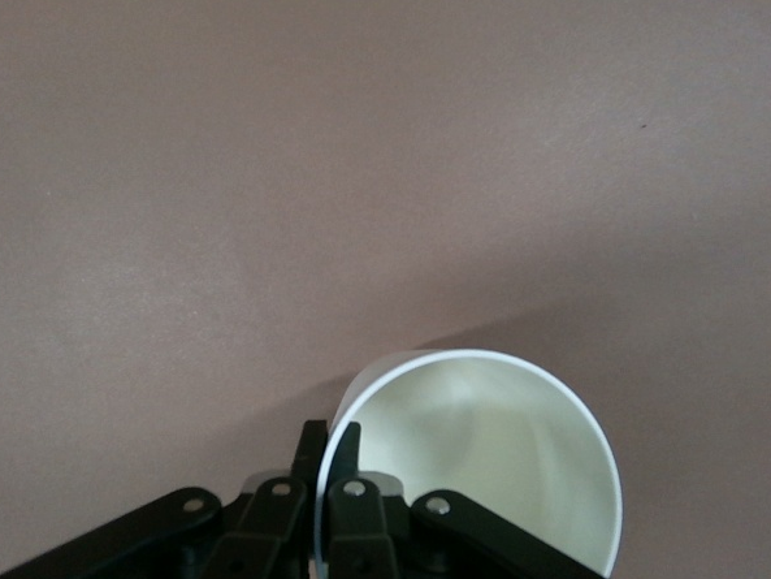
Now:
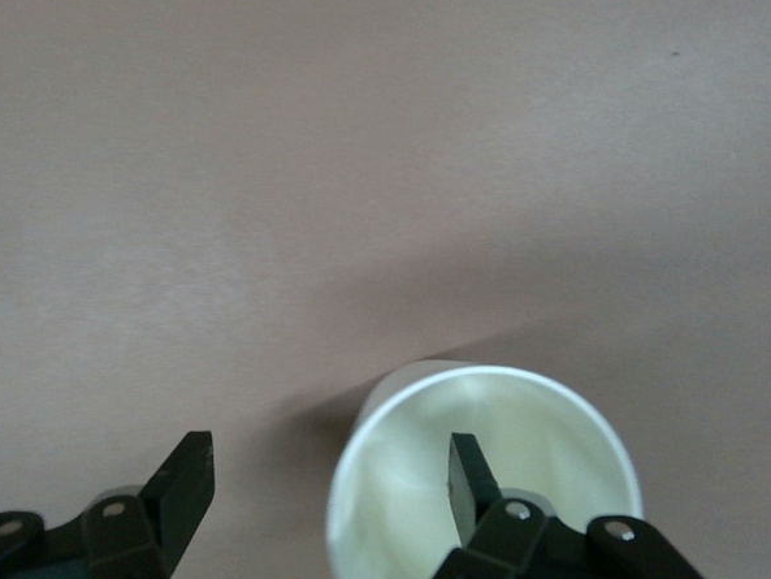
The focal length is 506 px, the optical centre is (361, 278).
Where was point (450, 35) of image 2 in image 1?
[444, 109]
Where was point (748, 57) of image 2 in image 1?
[707, 130]
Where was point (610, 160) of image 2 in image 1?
[585, 220]
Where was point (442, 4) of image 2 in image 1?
[437, 82]
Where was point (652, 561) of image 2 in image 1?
on the gripper
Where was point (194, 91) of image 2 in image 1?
[219, 158]
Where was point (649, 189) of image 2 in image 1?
[619, 246]
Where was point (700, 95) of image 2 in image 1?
[665, 163]
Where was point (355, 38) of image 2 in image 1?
[360, 112]
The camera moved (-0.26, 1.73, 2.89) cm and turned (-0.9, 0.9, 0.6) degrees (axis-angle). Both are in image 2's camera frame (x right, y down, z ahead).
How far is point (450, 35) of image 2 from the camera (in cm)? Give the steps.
Same point in image 1: (444, 109)
Lens distortion: small
With the camera's turn undone = (444, 109) rotated by (0.9, -0.9, -0.6) degrees = (434, 100)
Shift in y = 100 - 35 = 65 px
Pixels from centre = 100 - 278 = -178 px
Depth = (focal length * move down - pixels from centre * move ahead) / shift = (506 * 1.73 - (-178) * 2.89) / 65 = (875.38 - (-514.42)) / 65 = 1389.8 / 65 = 21.4 cm
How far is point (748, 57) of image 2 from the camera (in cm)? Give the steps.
Same point in image 1: (707, 130)
Lens distortion: small
With the camera's turn undone = (707, 130) rotated by (0.9, -0.9, -0.6) degrees = (695, 119)
Shift in y = 119 - 57 = 62 px
Pixels from centre = 119 - 278 = -159 px
Depth = (focal length * move down - pixels from centre * move ahead) / shift = (506 * 1.73 - (-159) * 2.89) / 62 = (875.38 - (-459.51)) / 62 = 1334.89 / 62 = 21.5 cm
